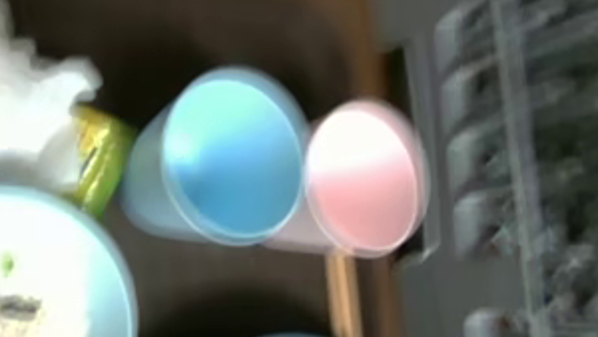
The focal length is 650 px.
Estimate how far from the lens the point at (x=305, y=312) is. ~403 mm
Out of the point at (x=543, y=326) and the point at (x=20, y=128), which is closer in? The point at (x=20, y=128)
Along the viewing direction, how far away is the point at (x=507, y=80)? ~403 mm
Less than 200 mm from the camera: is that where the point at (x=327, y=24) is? No
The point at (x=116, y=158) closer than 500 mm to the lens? Yes
